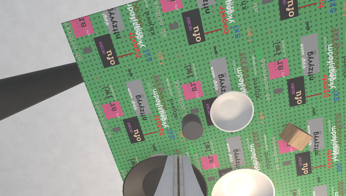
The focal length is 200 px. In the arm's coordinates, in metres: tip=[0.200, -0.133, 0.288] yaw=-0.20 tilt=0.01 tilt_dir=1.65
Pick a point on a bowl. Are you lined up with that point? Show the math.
Bowl: pixel (231, 111)
Going straight down, the gripper lands at: (176, 70)
Gap right in the image ≈ 0.110 m
Gap up in the image ≈ -0.086 m
Image right, in the arm's axes = (cos(yaw), sin(yaw)) = (cos(-0.20), sin(-0.20)) = (0.980, -0.199)
Image up, in the arm's axes = (-sin(yaw), cos(yaw)) = (0.199, 0.980)
Move = gap right × image right + gap up × image up = 0.110 × (0.980, -0.199) + (-0.086) × (0.199, 0.980) = (0.091, -0.106) m
New position = tip + move = (0.200, -0.133) + (0.091, -0.106) = (0.291, -0.239) m
Length of the move = √(0.091² + (-0.106)²) = 0.140 m
Lined up (within 0.02 m)? 0.140 ≥ 0.02, so no
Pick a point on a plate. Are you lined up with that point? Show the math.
Plate: pixel (150, 177)
Going straight down, the gripper lands at: (176, 70)
Gap right in the image ≈ -0.064 m
Gap up in the image ≈ -0.242 m
Image right, in the arm's axes = (cos(yaw), sin(yaw)) = (cos(-0.20), sin(-0.20)) = (0.980, -0.199)
Image up, in the arm's axes = (-sin(yaw), cos(yaw)) = (0.199, 0.980)
Move = gap right × image right + gap up × image up = -0.064 × (0.980, -0.199) + (-0.242) × (0.199, 0.980) = (-0.111, -0.224) m
New position = tip + move = (0.200, -0.133) + (-0.111, -0.224) = (0.089, -0.357) m
Length of the move = √((-0.111)² + (-0.224)²) = 0.250 m
Lined up (within 0.02 m)? 0.250 ≥ 0.02, so no
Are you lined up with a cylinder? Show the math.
Cylinder: pixel (191, 127)
Going straight down, the gripper lands at: (176, 70)
Gap right in the image ≈ 0.027 m
Gap up in the image ≈ -0.102 m
Image right, in the arm's axes = (cos(yaw), sin(yaw)) = (cos(-0.20), sin(-0.20)) = (0.980, -0.199)
Image up, in the arm's axes = (-sin(yaw), cos(yaw)) = (0.199, 0.980)
Move = gap right × image right + gap up × image up = 0.027 × (0.980, -0.199) + (-0.102) × (0.199, 0.980) = (0.006, -0.105) m
New position = tip + move = (0.200, -0.133) + (0.006, -0.105) = (0.206, -0.238) m
Length of the move = √(0.006² + (-0.105)²) = 0.105 m
Lined up (within 0.02 m)? 0.105 ≥ 0.02, so no
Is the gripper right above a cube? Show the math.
Cube: pixel (296, 137)
Going straight down, the gripper lands at: (176, 70)
Gap right in the image ≈ 0.228 m
Gap up in the image ≈ -0.128 m
Image right, in the arm's axes = (cos(yaw), sin(yaw)) = (cos(-0.20), sin(-0.20)) = (0.980, -0.199)
Image up, in the arm's axes = (-sin(yaw), cos(yaw)) = (0.199, 0.980)
Move = gap right × image right + gap up × image up = 0.228 × (0.980, -0.199) + (-0.128) × (0.199, 0.980) = (0.198, -0.171) m
New position = tip + move = (0.200, -0.133) + (0.198, -0.171) = (0.398, -0.304) m
Length of the move = √(0.198² + (-0.171)²) = 0.262 m
Lined up (within 0.02 m)? 0.262 ≥ 0.02, so no
